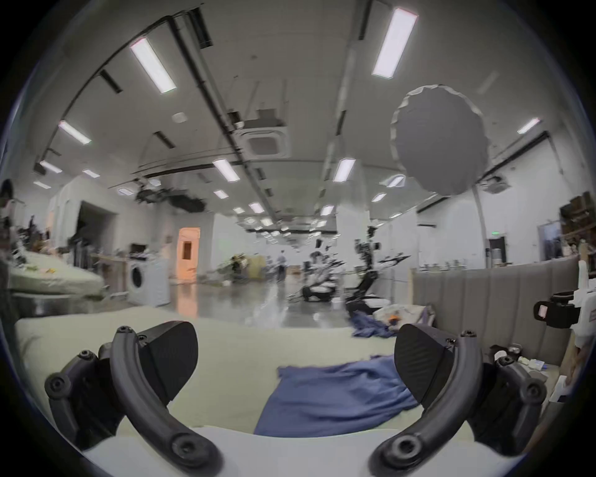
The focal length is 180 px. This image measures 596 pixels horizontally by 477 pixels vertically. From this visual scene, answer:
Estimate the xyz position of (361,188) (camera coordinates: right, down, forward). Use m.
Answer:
(2.514, -2.004, 6.503)

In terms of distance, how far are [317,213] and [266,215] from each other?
242.8 centimetres

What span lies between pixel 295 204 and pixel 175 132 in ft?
20.689

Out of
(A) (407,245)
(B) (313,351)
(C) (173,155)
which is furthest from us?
(C) (173,155)

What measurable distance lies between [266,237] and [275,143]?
5.123m

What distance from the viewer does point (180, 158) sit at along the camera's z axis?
5.532 metres

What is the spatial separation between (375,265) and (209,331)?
7.747 ft

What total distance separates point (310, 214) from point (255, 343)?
25.588 ft

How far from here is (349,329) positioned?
988 millimetres

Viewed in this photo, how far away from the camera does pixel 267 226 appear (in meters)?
8.256

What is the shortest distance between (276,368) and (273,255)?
7.169 m

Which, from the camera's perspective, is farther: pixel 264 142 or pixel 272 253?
pixel 272 253

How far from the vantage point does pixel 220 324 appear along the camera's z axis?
37.21 inches

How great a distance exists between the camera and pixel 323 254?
4599 millimetres

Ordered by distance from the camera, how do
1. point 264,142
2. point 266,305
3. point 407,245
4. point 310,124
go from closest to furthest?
1. point 407,245
2. point 264,142
3. point 266,305
4. point 310,124

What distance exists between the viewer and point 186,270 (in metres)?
6.147

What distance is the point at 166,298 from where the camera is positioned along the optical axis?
7.951ft

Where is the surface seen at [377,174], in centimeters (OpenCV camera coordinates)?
(349.9, -289.9, 699.7)

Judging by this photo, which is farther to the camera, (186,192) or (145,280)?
(186,192)

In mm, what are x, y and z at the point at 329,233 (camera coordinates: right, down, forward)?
(1393, -237, 7753)

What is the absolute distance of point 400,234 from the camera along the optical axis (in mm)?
2976

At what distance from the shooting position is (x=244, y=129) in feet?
9.388

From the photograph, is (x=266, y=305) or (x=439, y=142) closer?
(x=439, y=142)
